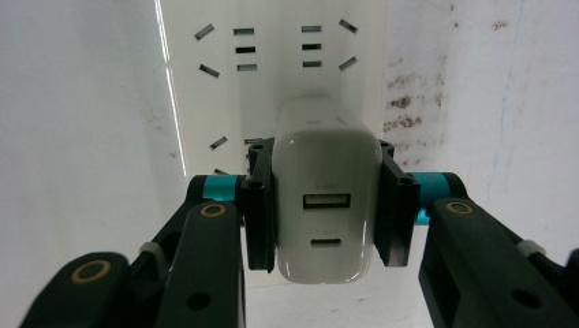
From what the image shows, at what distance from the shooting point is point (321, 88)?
0.390 ft

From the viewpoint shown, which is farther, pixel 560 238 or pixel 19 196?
pixel 560 238

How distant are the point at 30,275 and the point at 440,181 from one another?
20.9cm

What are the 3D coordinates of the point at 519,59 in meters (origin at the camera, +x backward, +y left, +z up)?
(-0.153, -0.120, 0.054)

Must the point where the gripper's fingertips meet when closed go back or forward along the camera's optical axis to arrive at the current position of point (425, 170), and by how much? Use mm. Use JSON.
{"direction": "forward", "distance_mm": 56}

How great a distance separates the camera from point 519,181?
17.8 centimetres

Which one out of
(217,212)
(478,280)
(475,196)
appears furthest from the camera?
(475,196)

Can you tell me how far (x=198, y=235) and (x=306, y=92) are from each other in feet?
0.245

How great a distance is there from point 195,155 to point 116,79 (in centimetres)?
5.5

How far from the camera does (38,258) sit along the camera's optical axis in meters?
0.160

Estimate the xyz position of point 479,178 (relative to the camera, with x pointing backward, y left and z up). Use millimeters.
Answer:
(-174, -113, -9)

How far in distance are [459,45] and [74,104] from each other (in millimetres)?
188

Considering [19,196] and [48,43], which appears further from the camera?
[19,196]

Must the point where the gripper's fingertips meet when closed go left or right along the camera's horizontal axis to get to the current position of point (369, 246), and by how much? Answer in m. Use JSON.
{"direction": "right", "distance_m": 0.017}

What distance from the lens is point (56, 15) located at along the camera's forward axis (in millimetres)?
125

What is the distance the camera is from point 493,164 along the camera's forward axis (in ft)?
0.565

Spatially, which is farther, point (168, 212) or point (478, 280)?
point (168, 212)

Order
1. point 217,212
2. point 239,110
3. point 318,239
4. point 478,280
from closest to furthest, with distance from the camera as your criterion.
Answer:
point 478,280, point 217,212, point 318,239, point 239,110

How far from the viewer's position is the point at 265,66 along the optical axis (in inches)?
4.48

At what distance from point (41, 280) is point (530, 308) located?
21.6cm

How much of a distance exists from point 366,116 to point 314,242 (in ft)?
0.195

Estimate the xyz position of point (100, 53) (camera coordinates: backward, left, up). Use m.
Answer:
(-0.131, 0.084, 0.049)

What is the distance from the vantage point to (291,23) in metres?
0.110

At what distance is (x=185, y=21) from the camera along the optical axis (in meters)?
0.106

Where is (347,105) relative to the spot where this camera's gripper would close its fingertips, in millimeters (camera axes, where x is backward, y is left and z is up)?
(-9, -15, 30)

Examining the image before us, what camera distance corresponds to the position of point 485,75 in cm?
15.4

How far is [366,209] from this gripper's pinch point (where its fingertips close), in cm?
2.7
